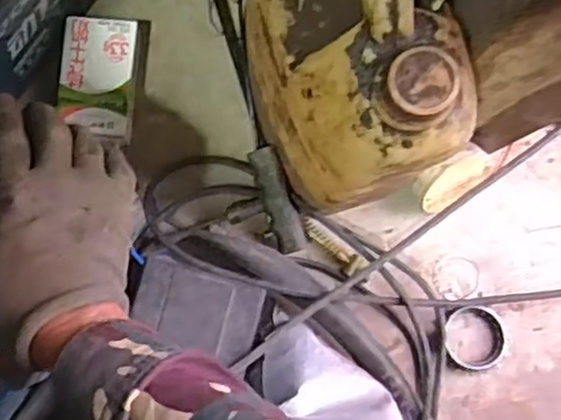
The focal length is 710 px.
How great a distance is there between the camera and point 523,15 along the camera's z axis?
45.3 cm

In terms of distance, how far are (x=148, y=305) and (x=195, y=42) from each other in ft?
0.85

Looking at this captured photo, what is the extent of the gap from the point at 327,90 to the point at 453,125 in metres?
0.08

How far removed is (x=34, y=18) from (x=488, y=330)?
1.564ft

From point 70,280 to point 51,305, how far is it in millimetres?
22

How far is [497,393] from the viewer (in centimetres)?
65.6

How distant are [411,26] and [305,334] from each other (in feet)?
0.93

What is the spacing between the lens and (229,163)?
0.64m

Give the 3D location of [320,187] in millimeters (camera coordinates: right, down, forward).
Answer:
(29, -18, 568)

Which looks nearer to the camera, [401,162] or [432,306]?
[401,162]

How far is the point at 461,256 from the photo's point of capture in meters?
0.67

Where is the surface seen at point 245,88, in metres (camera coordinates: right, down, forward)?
(-0.034, -0.110, 0.647)

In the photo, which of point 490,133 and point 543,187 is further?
point 543,187

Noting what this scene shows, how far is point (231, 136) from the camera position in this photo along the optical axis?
660 mm

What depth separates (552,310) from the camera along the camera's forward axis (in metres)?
0.68

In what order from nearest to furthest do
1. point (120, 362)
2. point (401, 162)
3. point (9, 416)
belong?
point (120, 362) < point (401, 162) < point (9, 416)

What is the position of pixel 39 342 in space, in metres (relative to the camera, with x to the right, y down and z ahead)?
(-0.141, 0.077, 0.398)

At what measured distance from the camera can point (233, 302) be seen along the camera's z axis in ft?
1.88

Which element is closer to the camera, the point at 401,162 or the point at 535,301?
the point at 401,162

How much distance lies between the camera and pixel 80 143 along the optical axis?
45.5 cm

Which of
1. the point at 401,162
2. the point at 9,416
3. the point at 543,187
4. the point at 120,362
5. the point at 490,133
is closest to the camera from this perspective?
the point at 120,362

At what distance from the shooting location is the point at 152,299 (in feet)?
1.85

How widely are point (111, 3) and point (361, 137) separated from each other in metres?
0.34
